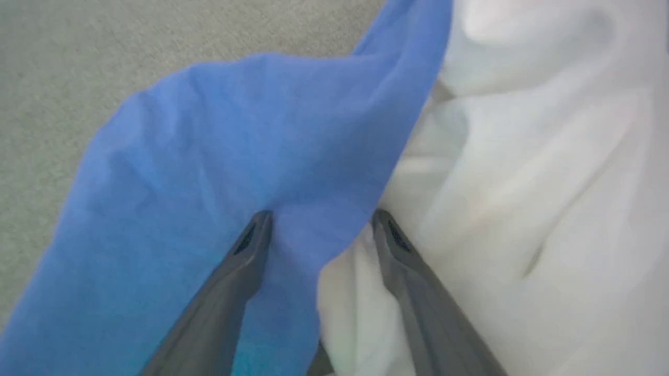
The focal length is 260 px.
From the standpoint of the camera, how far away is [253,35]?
14.1 centimetres

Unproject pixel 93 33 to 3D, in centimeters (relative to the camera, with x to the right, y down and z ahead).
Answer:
(-13.7, -8.5, 14.0)

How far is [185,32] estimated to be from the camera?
0.461 feet

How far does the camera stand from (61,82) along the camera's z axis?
0.416 ft

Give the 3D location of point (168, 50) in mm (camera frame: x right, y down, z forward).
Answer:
(-88, -71, 135)

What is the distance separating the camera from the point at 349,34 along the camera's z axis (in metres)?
0.144

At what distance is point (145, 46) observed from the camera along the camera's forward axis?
13.6 cm

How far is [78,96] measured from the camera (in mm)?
124

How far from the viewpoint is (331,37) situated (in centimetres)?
14.3

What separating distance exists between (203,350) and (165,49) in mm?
148

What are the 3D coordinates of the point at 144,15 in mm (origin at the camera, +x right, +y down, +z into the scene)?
(-110, -98, 146)

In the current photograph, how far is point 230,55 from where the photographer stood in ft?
0.444

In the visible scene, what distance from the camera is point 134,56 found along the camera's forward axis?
5.25 inches

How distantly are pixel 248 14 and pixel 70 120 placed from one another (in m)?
0.106
